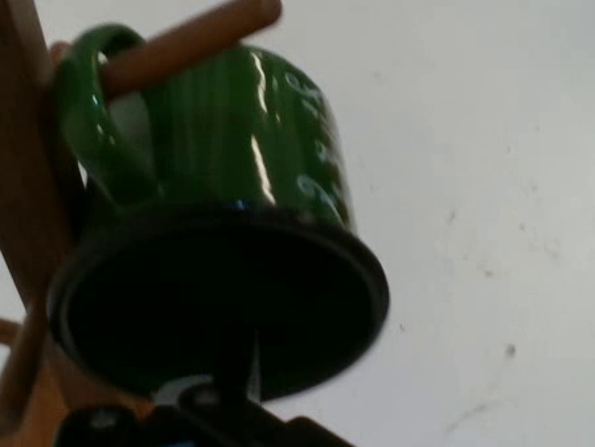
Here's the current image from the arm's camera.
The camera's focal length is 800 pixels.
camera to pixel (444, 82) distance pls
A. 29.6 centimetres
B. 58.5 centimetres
B
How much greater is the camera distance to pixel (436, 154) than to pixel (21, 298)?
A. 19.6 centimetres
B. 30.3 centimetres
B
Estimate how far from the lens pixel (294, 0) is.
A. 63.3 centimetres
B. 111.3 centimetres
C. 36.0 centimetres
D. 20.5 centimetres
A
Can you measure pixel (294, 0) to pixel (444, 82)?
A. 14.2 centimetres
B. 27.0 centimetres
A
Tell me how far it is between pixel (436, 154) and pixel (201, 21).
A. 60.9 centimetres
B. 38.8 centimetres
B
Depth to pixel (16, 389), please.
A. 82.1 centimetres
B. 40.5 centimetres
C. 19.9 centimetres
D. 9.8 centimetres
C
